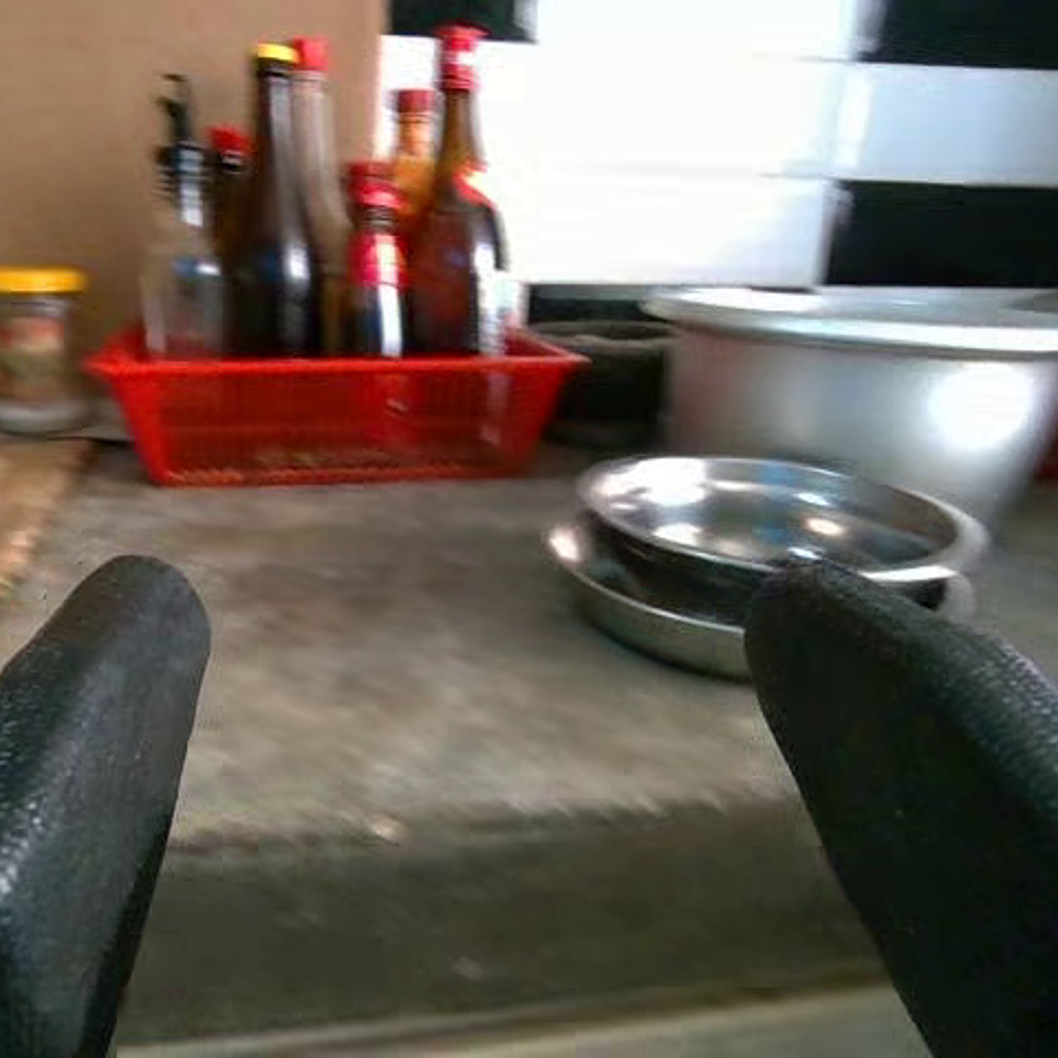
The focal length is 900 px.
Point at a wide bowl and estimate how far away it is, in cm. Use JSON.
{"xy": [699, 527], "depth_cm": 43.6}
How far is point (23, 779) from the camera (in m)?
0.060
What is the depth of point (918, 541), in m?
0.384
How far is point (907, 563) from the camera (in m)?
0.376
